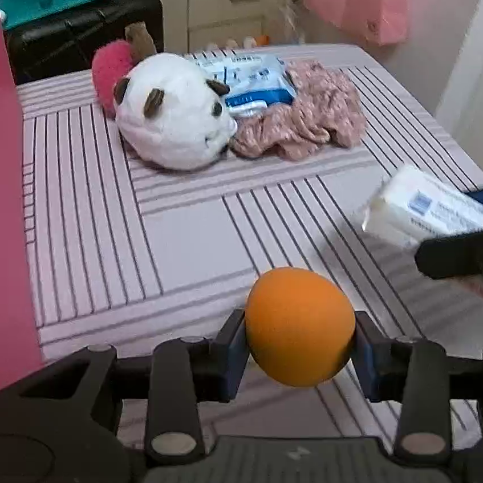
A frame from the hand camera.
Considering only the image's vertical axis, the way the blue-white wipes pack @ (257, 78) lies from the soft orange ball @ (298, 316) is up.
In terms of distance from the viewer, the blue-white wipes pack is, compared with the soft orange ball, farther.
